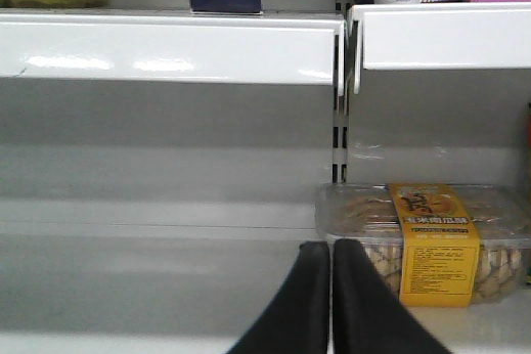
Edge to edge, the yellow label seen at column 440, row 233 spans 7.1 cm.
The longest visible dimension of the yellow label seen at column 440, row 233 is 14.3 cm.
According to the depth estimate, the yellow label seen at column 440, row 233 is 48.3 cm from the camera.
